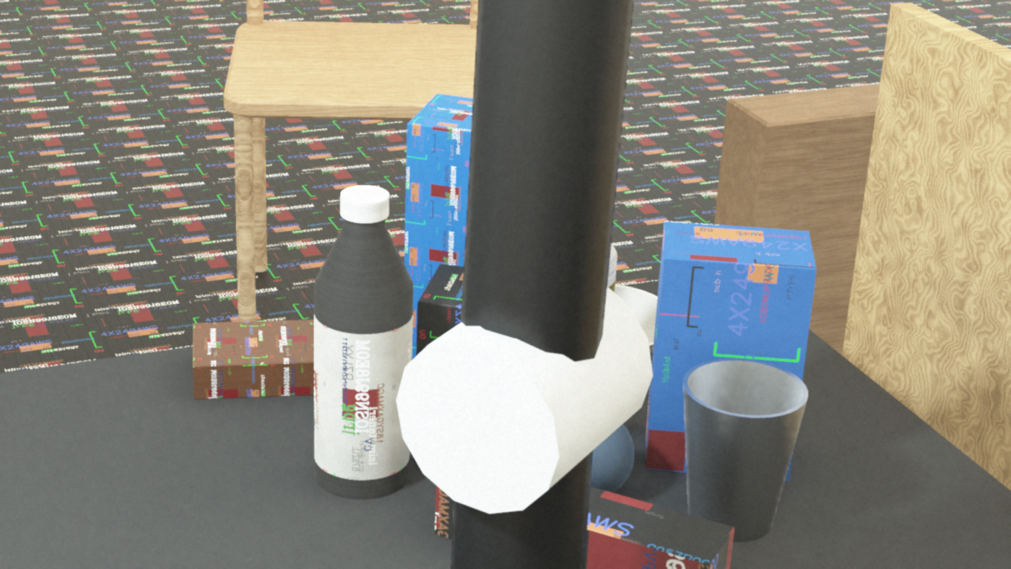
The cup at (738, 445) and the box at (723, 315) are 3.9 in apart.
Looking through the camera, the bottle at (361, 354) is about 43.4 in away.
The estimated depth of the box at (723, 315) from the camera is 45.0 in.
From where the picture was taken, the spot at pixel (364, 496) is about 45.1 in away.
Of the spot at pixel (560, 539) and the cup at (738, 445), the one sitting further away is the cup at (738, 445).
